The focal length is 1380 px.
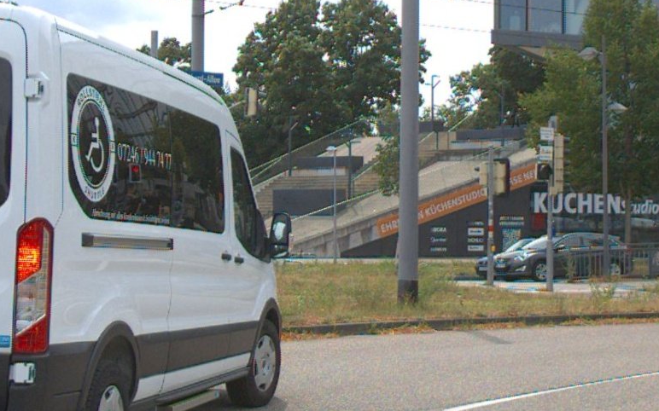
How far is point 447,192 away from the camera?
6535cm

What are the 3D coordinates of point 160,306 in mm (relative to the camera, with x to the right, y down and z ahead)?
(-1018, 579, 8328)

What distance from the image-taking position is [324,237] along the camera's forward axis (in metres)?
62.6

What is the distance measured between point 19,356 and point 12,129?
102 cm

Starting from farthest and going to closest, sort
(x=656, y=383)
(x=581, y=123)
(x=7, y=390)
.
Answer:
(x=581, y=123)
(x=656, y=383)
(x=7, y=390)

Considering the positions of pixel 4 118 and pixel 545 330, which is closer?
pixel 4 118

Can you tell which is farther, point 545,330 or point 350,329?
point 545,330

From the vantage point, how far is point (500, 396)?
12580mm

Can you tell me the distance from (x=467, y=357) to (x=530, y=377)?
5.45 feet

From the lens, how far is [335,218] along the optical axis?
5433 centimetres

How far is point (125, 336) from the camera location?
7699mm

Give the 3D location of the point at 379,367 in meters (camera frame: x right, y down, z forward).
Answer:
(0.52, 1.60, 14.37)

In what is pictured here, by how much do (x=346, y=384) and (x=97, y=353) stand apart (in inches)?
236

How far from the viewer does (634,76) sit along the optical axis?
167 ft

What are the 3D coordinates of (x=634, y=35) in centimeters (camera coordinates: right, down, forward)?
(1141, -607, 5150)

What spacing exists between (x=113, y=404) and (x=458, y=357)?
8.44 meters

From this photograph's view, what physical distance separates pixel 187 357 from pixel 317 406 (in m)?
2.93

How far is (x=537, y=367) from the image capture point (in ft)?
47.9

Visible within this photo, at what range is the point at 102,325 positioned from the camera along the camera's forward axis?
7279mm

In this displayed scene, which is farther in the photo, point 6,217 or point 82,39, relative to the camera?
point 82,39

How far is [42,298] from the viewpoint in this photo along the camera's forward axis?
660 cm

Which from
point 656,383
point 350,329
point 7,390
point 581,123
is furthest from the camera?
point 581,123

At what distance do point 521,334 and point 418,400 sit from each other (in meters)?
6.53
